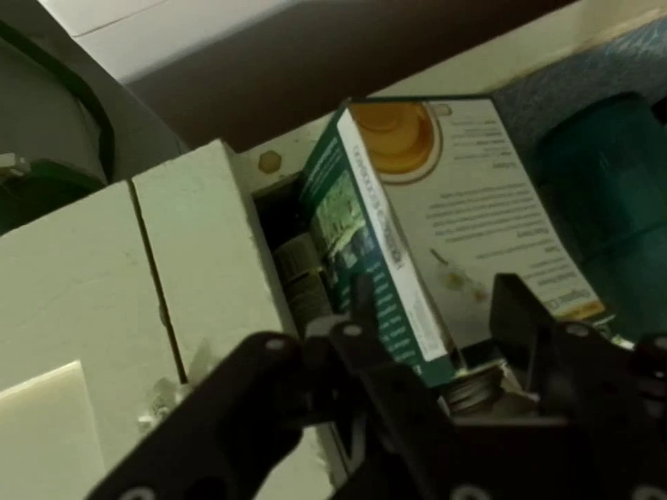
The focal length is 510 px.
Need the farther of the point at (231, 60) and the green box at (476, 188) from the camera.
The point at (231, 60)
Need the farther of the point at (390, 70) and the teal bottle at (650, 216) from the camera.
The point at (390, 70)
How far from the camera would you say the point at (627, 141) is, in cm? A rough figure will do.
28cm
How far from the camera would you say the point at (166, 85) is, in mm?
301mm
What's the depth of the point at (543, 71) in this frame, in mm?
233mm
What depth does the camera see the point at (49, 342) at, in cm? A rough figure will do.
23cm
